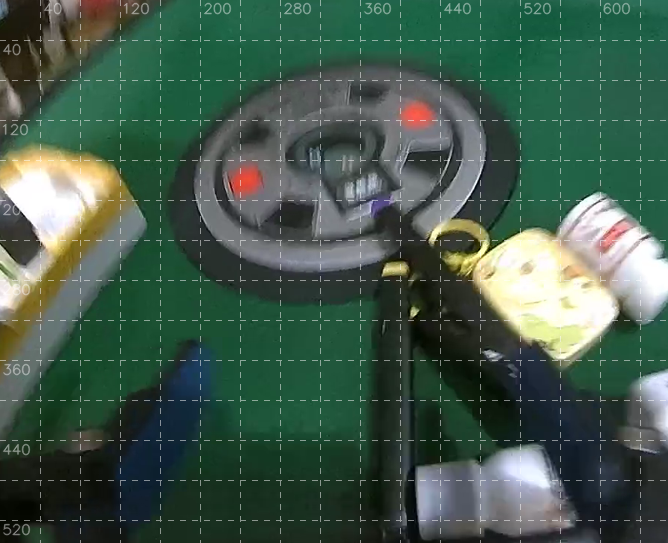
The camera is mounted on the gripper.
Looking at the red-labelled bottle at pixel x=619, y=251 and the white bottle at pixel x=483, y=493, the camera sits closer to the white bottle.
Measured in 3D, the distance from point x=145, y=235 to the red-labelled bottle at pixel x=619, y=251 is 26.1 cm.
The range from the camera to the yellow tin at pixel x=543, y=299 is 17.7 cm.
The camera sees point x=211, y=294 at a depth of 23.2 cm.
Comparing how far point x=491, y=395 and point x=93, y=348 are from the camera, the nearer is point x=491, y=395.
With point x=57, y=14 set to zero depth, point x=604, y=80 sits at -190.0 cm.
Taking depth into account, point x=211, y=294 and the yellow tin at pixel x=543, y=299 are 16.0 cm apart.
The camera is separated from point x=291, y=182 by 27.0 cm.
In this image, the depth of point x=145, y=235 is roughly 26.8 cm.
